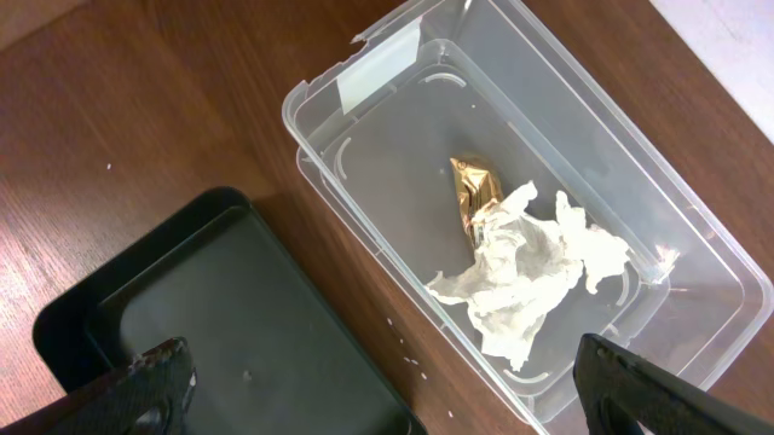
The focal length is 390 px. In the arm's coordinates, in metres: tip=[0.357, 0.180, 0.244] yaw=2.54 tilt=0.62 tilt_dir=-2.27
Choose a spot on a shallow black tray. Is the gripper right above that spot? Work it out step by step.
Shallow black tray: at (208, 284)
Going straight down, the gripper lands at: (366, 301)
Gap right in the picture ≈ -0.135 m
Gap up in the picture ≈ 0.013 m
Picture right, in the arm's axes = (cos(yaw), sin(yaw)) = (cos(2.54), sin(2.54)) = (-0.824, 0.566)
Picture up, in the arm's axes = (-sin(yaw), cos(yaw)) = (-0.566, -0.824)
Move = gap right × picture right + gap up × picture up = -0.135 × (-0.824, 0.566) + 0.013 × (-0.566, -0.824) = (0.104, -0.087) m
Goal = tip + move = (0.357, 0.180) + (0.104, -0.087) = (0.461, 0.093) m
Distance to move = √(0.104² + (-0.087)²) = 0.136 m
Lined up (within 0.02 m)? 0.136 ≥ 0.02, so no
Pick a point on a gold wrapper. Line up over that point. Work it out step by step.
Gold wrapper: at (477, 181)
Going straight down, the gripper lands at: (366, 301)
Gap right in the picture ≈ 0.091 m
Gap up in the picture ≈ 0.102 m
Picture right, in the arm's axes = (cos(yaw), sin(yaw)) = (cos(2.54), sin(2.54)) = (-0.824, 0.566)
Picture up, in the arm's axes = (-sin(yaw), cos(yaw)) = (-0.566, -0.824)
Move = gap right × picture right + gap up × picture up = 0.091 × (-0.824, 0.566) + 0.102 × (-0.566, -0.824) = (-0.133, -0.033) m
Goal = tip + move = (0.357, 0.180) + (-0.133, -0.033) = (0.224, 0.147) m
Distance to move = √((-0.133)² + (-0.033)²) = 0.137 m
Already lined up (within 0.02 m)? 0.137 ≥ 0.02, so no
